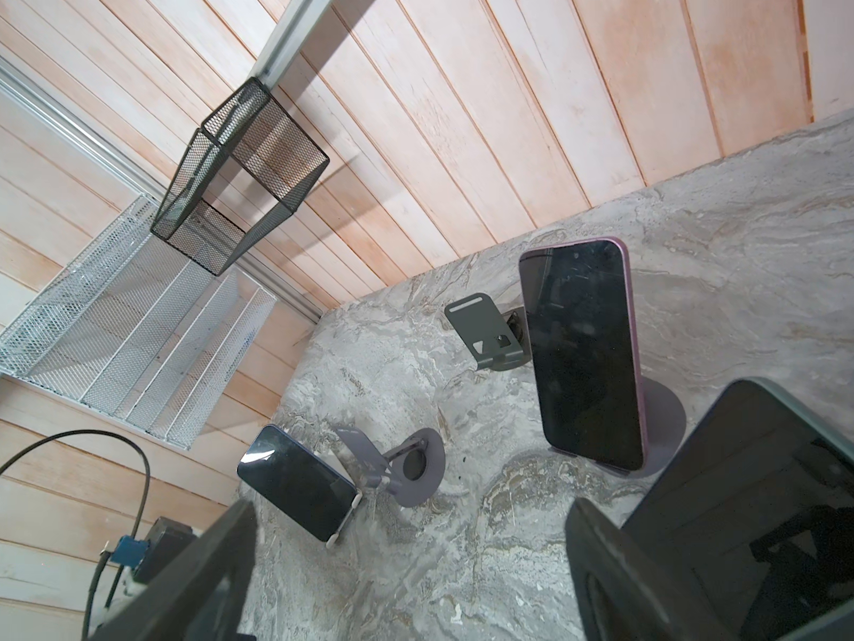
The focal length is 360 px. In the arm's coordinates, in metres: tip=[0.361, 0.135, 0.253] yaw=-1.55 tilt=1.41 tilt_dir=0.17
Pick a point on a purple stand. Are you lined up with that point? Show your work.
Purple stand: pixel (665, 428)
Spot straight below the gripper: below the image
Error right in the image ≈ 0.058 m
Error up in the image ≈ 0.118 m
Image right, in the arm's axes = (cos(yaw), sin(yaw)) = (cos(-1.55), sin(-1.55)) = (0.021, -1.000)
Image up, in the arm's axes = (-sin(yaw), cos(yaw)) = (1.000, 0.021)
Move = error right × image right + error up × image up = 0.058 × (0.021, -1.000) + 0.118 × (1.000, 0.021) = (0.119, -0.056) m
New position = tip + move = (0.361, 0.135) + (0.119, -0.056) = (0.480, 0.079) m
Distance to move = √(0.119² + (-0.056)²) = 0.132 m
Lined up (within 0.02 m)? 0.132 ≥ 0.02, so no
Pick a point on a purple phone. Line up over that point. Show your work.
Purple phone: pixel (582, 356)
Spot straight below the gripper: below the image
Error right in the image ≈ 0.040 m
Error up in the image ≈ 0.128 m
Image right, in the arm's axes = (cos(yaw), sin(yaw)) = (cos(-1.55), sin(-1.55)) = (0.021, -1.000)
Image up, in the arm's axes = (-sin(yaw), cos(yaw)) = (1.000, 0.021)
Move = error right × image right + error up × image up = 0.040 × (0.021, -1.000) + 0.128 × (1.000, 0.021) = (0.129, -0.037) m
New position = tip + move = (0.361, 0.135) + (0.129, -0.037) = (0.490, 0.098) m
Distance to move = √(0.129² + (-0.037)²) = 0.134 m
Already lined up (within 0.02 m)? 0.134 ≥ 0.02, so no
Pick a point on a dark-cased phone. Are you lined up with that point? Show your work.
Dark-cased phone: pixel (782, 510)
Spot straight below the gripper: below the image
Error right in the image ≈ 0.082 m
Error up in the image ≈ 0.023 m
Image right, in the arm's axes = (cos(yaw), sin(yaw)) = (cos(-1.55), sin(-1.55)) = (0.021, -1.000)
Image up, in the arm's axes = (-sin(yaw), cos(yaw)) = (1.000, 0.021)
Move = error right × image right + error up × image up = 0.082 × (0.021, -1.000) + 0.023 × (1.000, 0.021) = (0.025, -0.082) m
New position = tip + move = (0.361, 0.135) + (0.025, -0.082) = (0.386, 0.053) m
Distance to move = √(0.025² + (-0.082)²) = 0.086 m
Lined up (within 0.02 m)? 0.086 ≥ 0.02, so no
